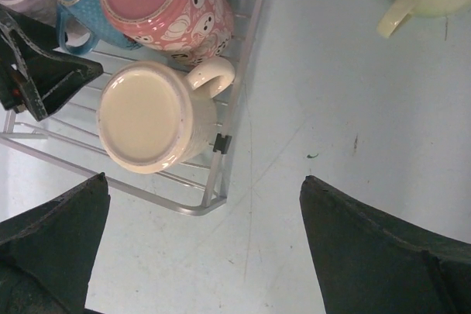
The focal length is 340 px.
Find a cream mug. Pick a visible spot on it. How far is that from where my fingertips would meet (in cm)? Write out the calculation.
Where the fingertips would meet: at (203, 181), depth ≈ 14.9 cm
Cream mug: at (157, 118), depth ≈ 29.6 cm
Forward = object depth - fingertip depth = 29.6 - 14.9 = 14.7 cm
Right of the fingertips ≈ -4.2 cm
Down from the fingertips ≈ -3.9 cm
Distance = √(forward² + right² + down²) = √(14.7² + (-4.2)² + (-3.9)²) = 15.8 cm
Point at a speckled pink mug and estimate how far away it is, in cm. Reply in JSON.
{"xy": [166, 8], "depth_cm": 25.2}
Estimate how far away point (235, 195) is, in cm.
40.4
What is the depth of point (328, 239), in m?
0.11
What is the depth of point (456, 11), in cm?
31.2
